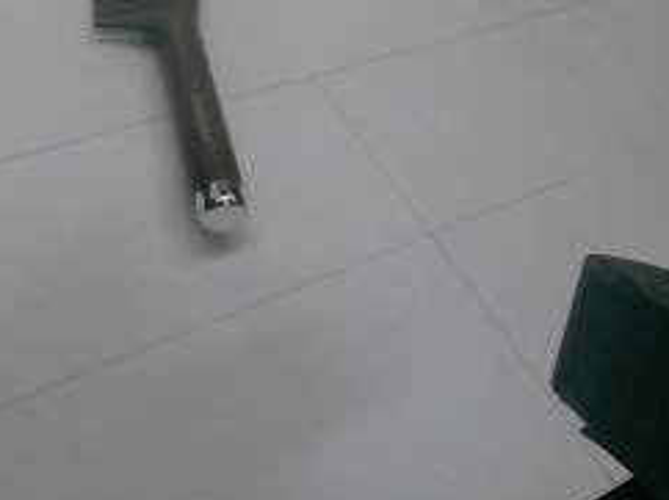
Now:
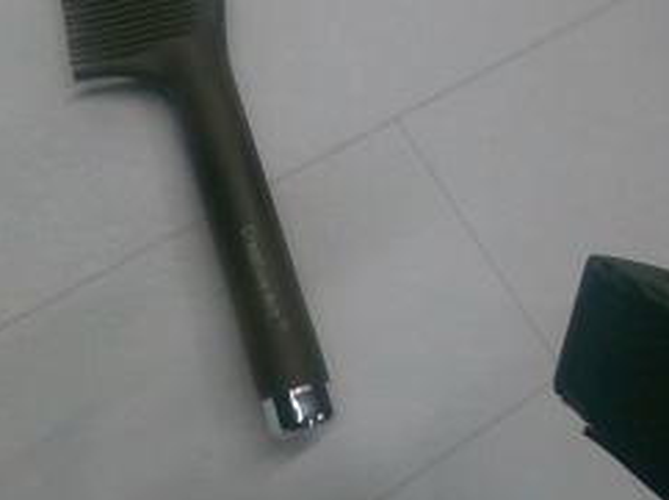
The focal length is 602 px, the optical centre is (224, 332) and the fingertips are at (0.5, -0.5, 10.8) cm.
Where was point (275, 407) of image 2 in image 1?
[201, 192]
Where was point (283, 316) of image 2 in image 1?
[213, 141]
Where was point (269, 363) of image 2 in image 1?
[200, 167]
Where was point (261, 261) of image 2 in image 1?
[202, 113]
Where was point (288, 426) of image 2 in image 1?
[210, 206]
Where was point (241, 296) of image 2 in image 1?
[186, 134]
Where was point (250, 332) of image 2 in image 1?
[189, 157]
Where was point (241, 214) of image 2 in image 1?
[193, 90]
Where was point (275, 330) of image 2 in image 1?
[206, 148]
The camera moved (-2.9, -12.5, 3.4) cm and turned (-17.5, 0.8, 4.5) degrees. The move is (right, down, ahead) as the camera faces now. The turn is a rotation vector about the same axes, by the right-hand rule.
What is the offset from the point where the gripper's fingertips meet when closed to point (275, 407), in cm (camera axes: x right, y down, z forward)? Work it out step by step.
Match in image 1: (201, 192)
Lens distortion: small
Corrected for the turn = (201, 192) rotated by (17.5, -0.8, -4.5) degrees = (169, -21)
Parallax in y = -21 − 407 = -428 px
Pixels from centre = -21 − 332 = -353 px
Depth = (focal length × move down − pixels from centre × move ahead) / parallax = (602 × (-12.5) − (-353) × 3.4) / (-428) = (-7525 − (-1200.2)) / (-428) = -6324.8 / (-428) = 14.8 cm
Right of the camera = (x − centre x) × depth / focal length = (275 − 224) × 14.8 / 602 = 1.3 cm
Down from the camera = (y − centre y) × depth / focal length = (407 − 332) × 14.8 / 602 = 1.8 cm
From the fingertips = (right, down, depth) − fingertips = (1.3, 1.8, 14.8) − (0.5, -0.5, 10.8) = (0.8, 2.3, 4.0) cm
Would the fingertips close on that exact spot? no
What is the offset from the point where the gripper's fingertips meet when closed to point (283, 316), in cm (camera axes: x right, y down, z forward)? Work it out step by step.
Match in image 1: (213, 141)
Lens distortion: small
Corrected for the turn = (213, 141) rotated by (17.5, -0.8, -4.5) degrees = (177, -89)
Parallax in y = -89 − 316 = -405 px
Pixels from centre = -89 − 332 = -421 px
Depth = (focal length × move down − pixels from centre × move ahead) / parallax = (602 × (-12.5) − (-421) × 3.4) / (-405) = (-7525 − (-1431.4)) / (-405) = -6093.6 / (-405) = 15.0 cm
Right of the camera = (x − centre x) × depth / focal length = (283 − 224) × 15.0 / 602 = 1.5 cm
Down from the camera = (y − centre y) × depth / focal length = (316 − 332) × 15.0 / 602 = -0.4 cm
From the fingertips = (right, down, depth) − fingertips = (1.5, -0.4, 15.0) − (0.5, -0.5, 10.8) = (1.0, 0.1, 4.2) cm
Would the fingertips close on that exact spot? no
